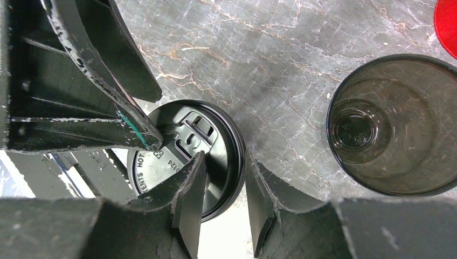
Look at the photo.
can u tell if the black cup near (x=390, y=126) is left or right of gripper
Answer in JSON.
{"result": "right"}
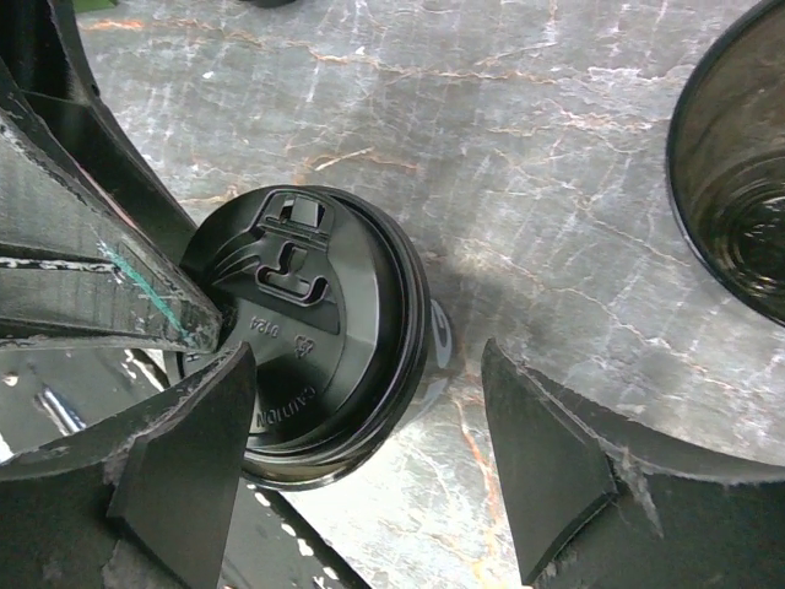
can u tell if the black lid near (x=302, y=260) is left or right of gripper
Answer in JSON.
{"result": "left"}
